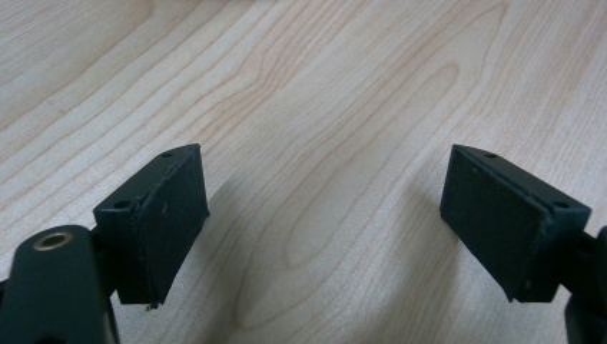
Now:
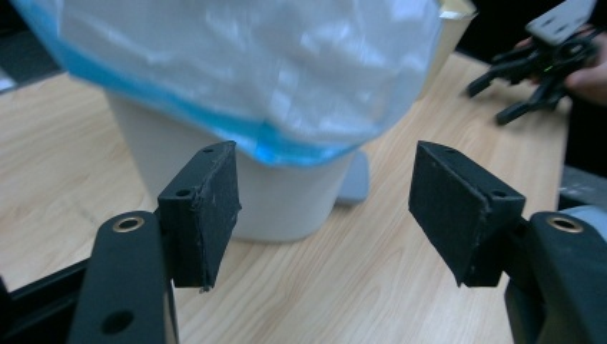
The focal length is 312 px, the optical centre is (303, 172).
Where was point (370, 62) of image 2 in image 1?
out of view
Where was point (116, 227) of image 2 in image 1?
on the gripper
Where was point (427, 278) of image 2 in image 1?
[560, 53]
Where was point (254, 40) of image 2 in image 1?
out of view
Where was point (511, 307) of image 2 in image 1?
on the gripper
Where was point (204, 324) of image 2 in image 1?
[92, 123]
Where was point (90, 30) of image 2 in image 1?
out of view
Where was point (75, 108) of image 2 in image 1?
out of view
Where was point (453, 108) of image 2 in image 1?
out of view
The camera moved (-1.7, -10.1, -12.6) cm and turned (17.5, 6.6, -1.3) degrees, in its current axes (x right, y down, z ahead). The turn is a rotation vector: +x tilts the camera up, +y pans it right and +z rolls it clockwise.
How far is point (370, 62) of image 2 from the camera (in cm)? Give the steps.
In image 1: out of view, so can't triangulate
Depth by eye ≈ 12.9 cm
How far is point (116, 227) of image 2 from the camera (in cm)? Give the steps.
In image 1: it moves with the camera, so can't triangulate
Depth by eye ≈ 7.1 cm
